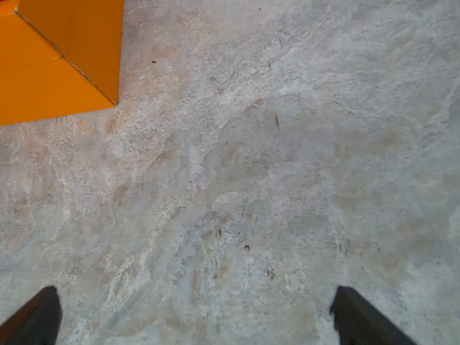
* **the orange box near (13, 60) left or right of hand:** left
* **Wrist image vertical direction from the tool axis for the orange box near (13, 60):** up
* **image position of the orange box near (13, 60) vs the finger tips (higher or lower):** higher
